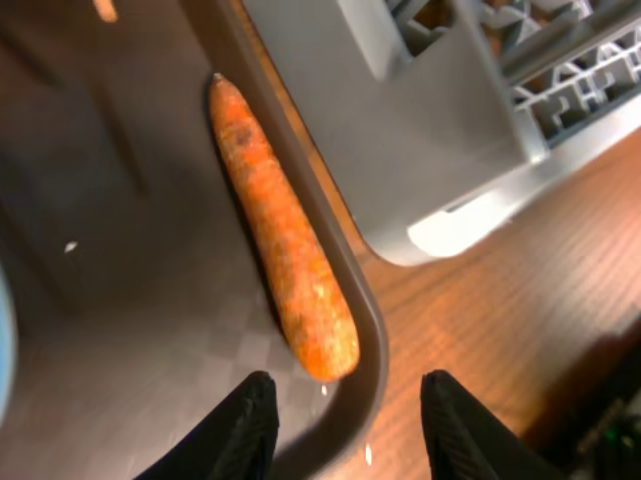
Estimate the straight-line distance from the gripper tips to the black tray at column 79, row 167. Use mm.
129 millimeters
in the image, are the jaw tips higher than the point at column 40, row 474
yes
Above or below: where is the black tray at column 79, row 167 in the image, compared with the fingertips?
above
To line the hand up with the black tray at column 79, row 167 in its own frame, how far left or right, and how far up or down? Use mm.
96 millimeters left, 27 millimeters up
